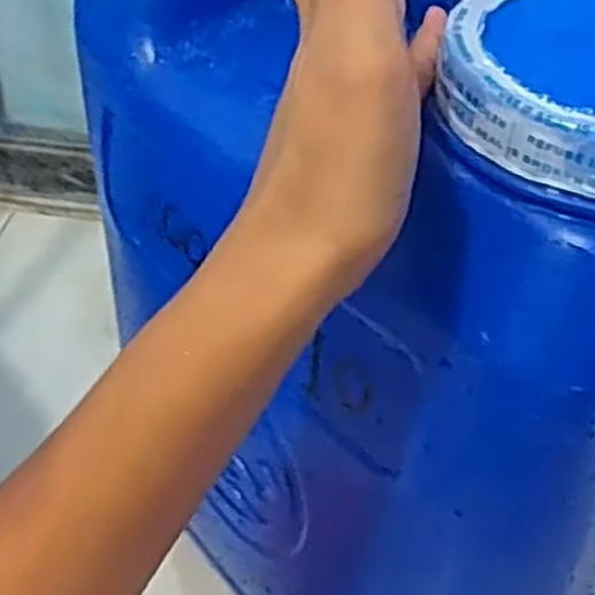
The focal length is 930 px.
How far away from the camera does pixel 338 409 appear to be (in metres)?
0.367

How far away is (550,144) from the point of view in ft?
0.865

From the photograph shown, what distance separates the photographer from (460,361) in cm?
31.3

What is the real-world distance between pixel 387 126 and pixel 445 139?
7.4 centimetres

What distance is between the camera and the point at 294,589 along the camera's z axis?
18.88 inches

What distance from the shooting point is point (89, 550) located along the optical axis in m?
0.269

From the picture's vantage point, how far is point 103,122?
0.448 m

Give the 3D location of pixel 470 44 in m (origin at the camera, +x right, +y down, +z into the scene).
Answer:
(0.056, -0.082, 0.289)

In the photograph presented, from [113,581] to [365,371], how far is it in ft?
0.386

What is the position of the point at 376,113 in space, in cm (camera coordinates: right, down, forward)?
(2.0, -4.6, 22.5)

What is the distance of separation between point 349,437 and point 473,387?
0.220ft

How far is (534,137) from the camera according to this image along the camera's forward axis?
0.266 meters

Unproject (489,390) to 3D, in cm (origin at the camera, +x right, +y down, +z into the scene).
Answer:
(6.7, 3.2, 32.2)

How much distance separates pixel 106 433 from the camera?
0.263m

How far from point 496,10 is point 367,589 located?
28.0 cm

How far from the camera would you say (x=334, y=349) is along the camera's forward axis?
358 mm

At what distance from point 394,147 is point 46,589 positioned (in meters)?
0.155

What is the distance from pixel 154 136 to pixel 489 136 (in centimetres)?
18.9
